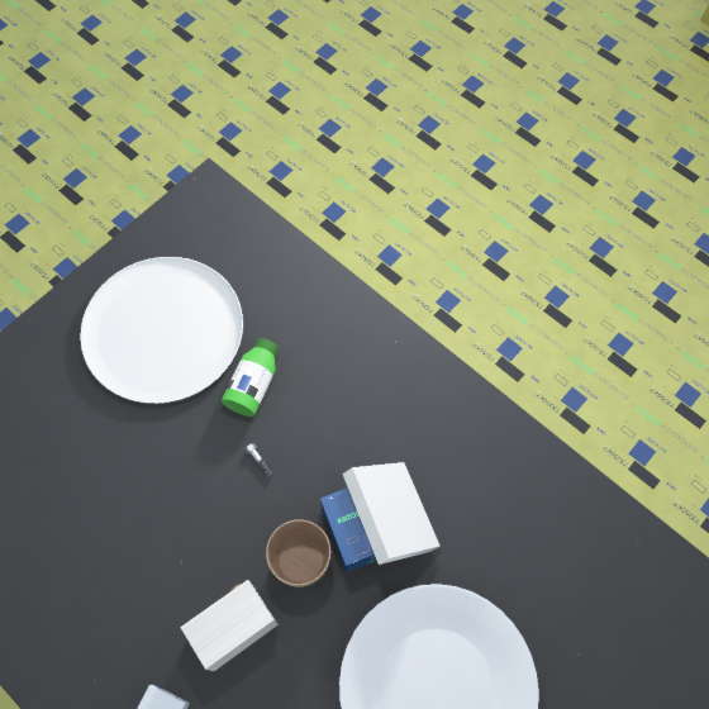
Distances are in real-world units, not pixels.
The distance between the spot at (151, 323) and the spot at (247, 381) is 177 millimetres.
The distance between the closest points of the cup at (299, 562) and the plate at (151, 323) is 215 millimetres.
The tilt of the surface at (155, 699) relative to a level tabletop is 0 degrees.
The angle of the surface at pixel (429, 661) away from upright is 90 degrees.
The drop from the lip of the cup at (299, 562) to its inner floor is 54 millimetres.
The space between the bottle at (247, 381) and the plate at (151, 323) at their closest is 14 millimetres.
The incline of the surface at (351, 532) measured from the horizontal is 0 degrees.
